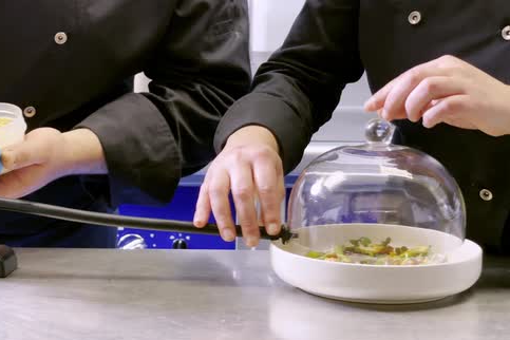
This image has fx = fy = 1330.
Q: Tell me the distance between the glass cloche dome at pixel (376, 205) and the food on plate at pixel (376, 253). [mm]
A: About 122 millimeters, straight-line.
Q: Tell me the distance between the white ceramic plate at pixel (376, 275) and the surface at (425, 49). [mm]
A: About 494 millimeters, straight-line.
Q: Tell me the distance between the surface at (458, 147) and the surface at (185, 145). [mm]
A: About 423 millimeters, straight-line.
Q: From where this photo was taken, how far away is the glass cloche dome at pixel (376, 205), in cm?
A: I'd say 175.6 centimeters.
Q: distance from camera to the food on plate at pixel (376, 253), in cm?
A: 165.0 centimeters from the camera.
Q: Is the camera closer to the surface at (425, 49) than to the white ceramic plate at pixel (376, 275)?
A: Nope
